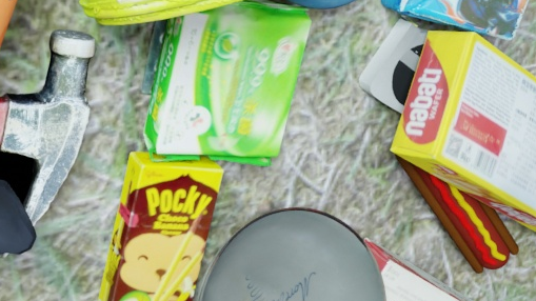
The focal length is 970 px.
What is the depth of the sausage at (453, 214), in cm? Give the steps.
Opposite edges: (400, 158), (482, 271)
Actual span ~ 10.6 cm
Apparent span = sqrt((482 - 400)**2 + (271 - 158)**2) = 140 px
Distance = focal length * actual span / apparent span = 970 * 10.6 / 140 = 73.4 cm
